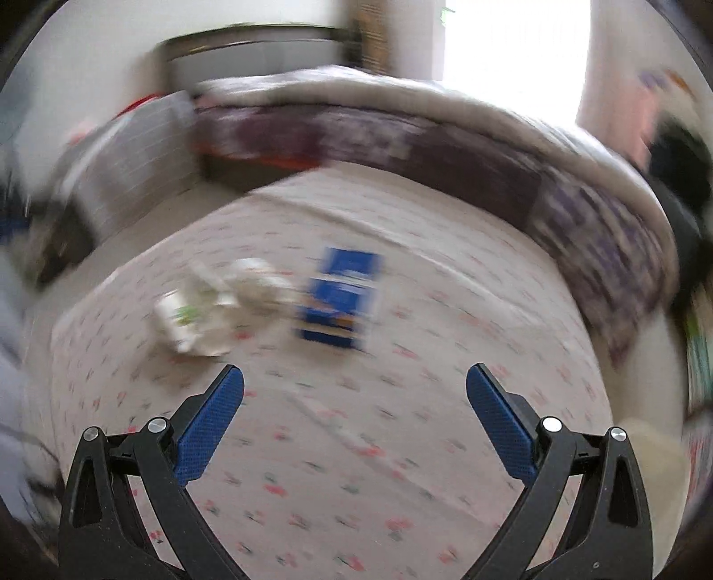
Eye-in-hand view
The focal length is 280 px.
Question: Which way, left or right, should the white paper cup @ (185, 319) be dragged across the image to reach the blue box @ (341, 297)?
Answer: right

Question: Does the width of the blue box @ (341, 297) exceed 30 millimeters?
Answer: yes

Question: How do I get the blue box @ (341, 297) to the location of the crumpled wrapper @ (259, 281)? Answer in camera directions: left/right, up/down, forward/back. Answer in millimeters.
Answer: left: 80 millimeters, then up: 15 millimeters, then forward: 6 millimeters

